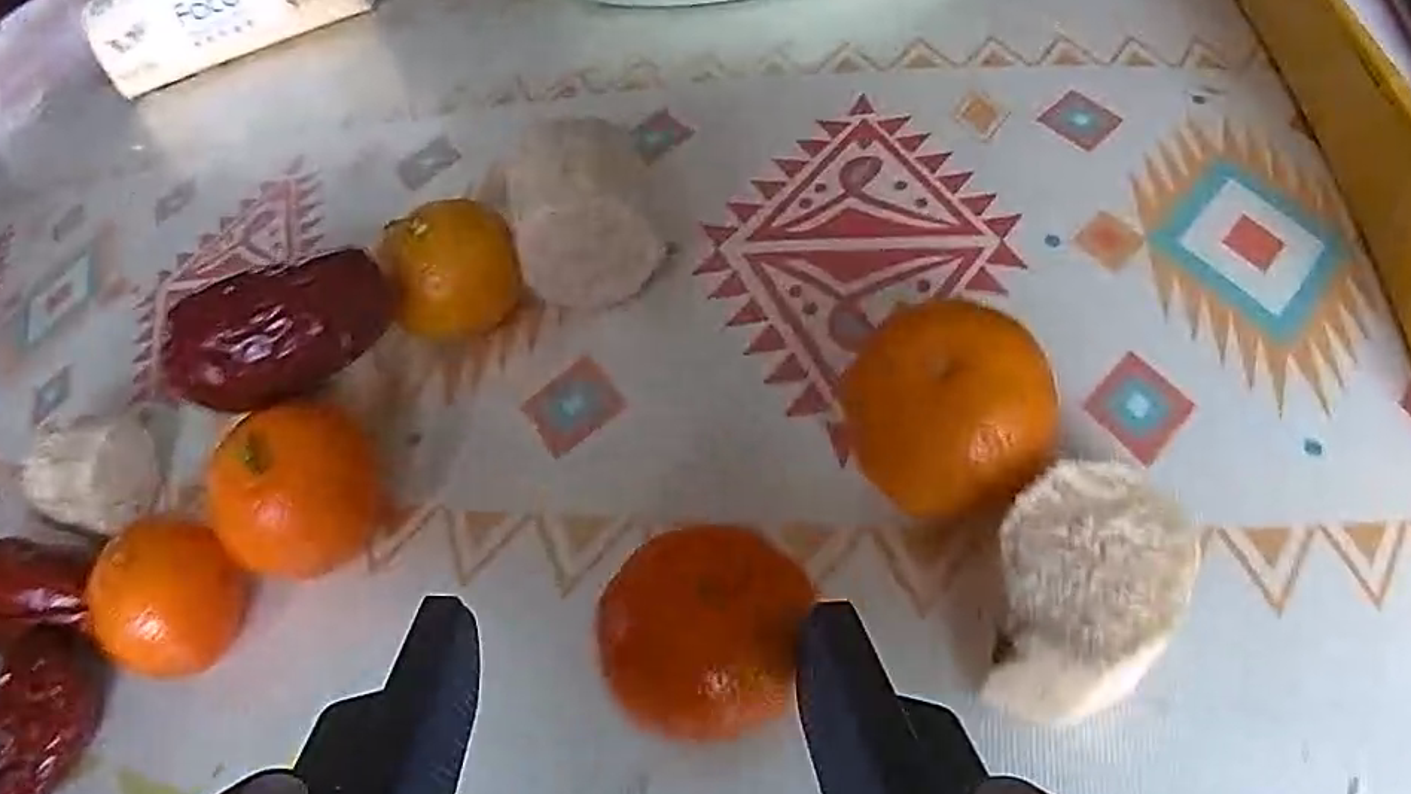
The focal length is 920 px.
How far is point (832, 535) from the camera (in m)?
0.16
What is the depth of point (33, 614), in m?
0.17
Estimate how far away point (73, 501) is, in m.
0.19
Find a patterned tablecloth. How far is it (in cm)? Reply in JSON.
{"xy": [944, 73], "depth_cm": 23.0}
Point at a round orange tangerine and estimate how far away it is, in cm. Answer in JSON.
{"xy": [706, 632], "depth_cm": 12.2}
